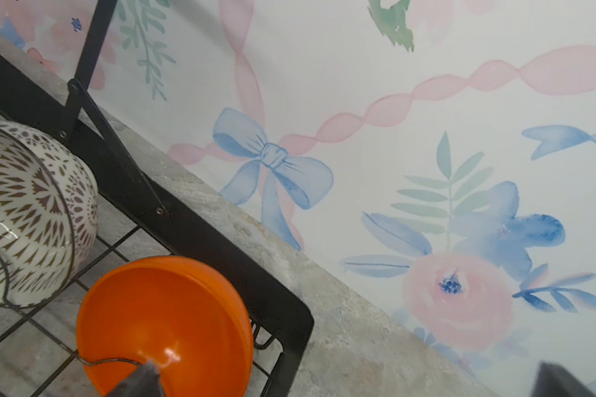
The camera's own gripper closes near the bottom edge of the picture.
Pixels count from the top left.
In this wrist-cam shot, is the orange bowl at pixel (162, 311) right of the fingers?
A: No
B: Yes

A

Along the approach direction, how far is the orange bowl at pixel (162, 311) past the fingertips?
A: 2.5 inches
B: 5.0 inches

B

